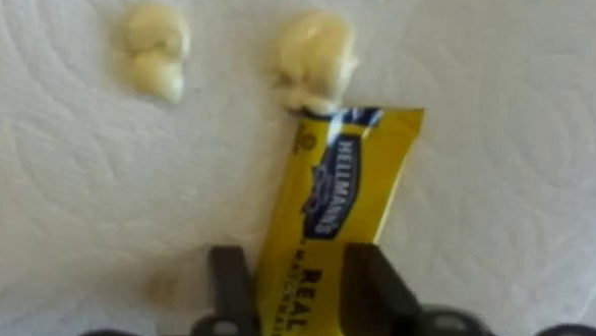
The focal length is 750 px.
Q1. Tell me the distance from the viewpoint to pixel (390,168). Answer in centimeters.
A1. 15.5 centimeters.

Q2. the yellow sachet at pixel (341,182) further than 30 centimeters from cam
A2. Nope.

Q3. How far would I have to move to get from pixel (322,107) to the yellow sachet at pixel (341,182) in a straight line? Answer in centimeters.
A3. 1.7 centimeters.

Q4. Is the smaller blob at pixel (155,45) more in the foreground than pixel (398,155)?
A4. Yep.

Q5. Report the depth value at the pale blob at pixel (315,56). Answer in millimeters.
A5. 136 millimeters.

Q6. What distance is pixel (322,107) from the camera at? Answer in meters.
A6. 0.142 meters.

